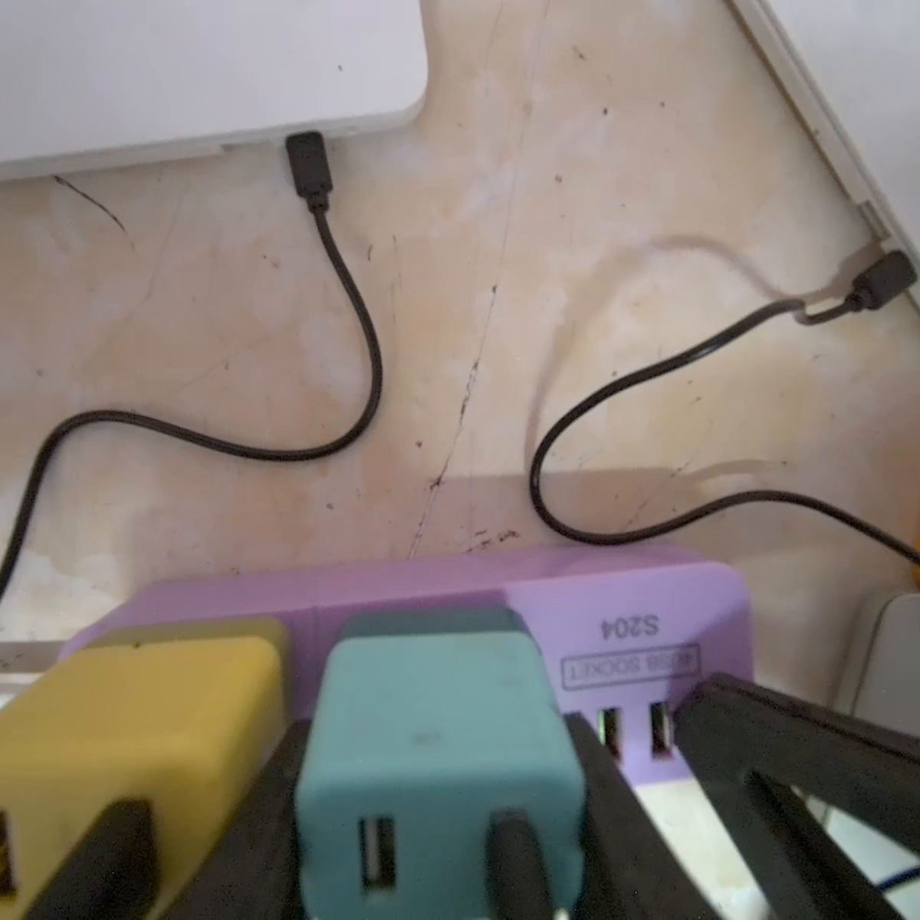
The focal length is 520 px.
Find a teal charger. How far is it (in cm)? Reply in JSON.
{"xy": [434, 701], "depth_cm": 9.0}
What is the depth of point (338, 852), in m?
0.074
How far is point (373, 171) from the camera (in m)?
0.143
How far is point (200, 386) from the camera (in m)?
0.141
